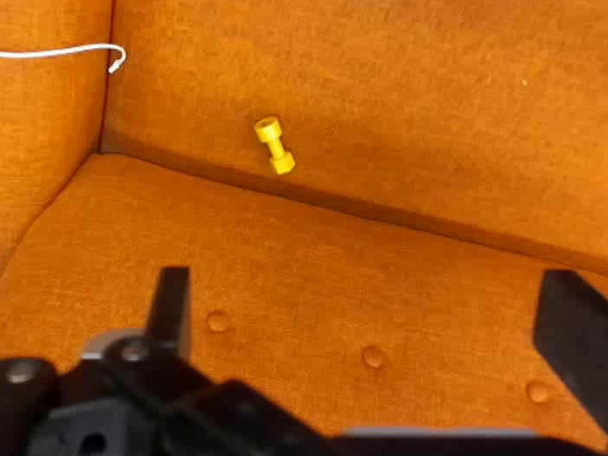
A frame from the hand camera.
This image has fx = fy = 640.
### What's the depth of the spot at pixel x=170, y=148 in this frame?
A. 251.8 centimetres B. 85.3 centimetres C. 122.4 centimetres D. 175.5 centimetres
B.

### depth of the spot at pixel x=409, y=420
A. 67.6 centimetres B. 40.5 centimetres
A.

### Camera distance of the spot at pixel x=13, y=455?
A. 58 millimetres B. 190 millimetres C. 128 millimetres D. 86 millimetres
D.

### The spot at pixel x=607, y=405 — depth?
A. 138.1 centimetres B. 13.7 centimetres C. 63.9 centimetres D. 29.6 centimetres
B.

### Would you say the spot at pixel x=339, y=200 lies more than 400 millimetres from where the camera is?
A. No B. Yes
B.

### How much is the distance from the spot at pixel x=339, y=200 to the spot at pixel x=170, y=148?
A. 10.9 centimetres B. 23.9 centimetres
B.

